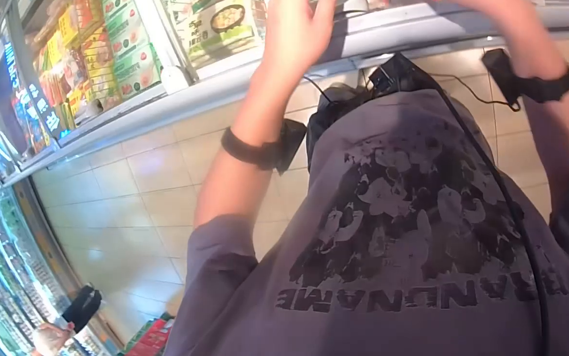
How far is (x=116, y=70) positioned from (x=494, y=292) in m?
1.26

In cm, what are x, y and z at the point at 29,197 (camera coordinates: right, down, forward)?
(-370.7, 33.7, 312.5)

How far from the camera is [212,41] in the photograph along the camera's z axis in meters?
0.69

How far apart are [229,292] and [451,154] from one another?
0.30 metres

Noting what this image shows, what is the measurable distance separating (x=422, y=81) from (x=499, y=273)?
0.50 m

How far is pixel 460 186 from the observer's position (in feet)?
0.88

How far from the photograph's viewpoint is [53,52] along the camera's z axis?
3.616 ft

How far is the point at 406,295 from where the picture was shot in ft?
0.63

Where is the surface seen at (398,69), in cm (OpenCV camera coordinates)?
(25.6, -24.1, 59.8)

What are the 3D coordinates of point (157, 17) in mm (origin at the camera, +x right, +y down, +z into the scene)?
(-236, -294, 455)

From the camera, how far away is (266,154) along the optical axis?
1.168 ft

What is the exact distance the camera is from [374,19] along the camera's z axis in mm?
369

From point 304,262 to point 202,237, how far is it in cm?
14.2

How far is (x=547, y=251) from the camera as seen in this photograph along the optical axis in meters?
0.16

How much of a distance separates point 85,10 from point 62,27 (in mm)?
244

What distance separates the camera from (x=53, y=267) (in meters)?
3.46

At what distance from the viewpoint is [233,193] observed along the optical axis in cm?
35.5
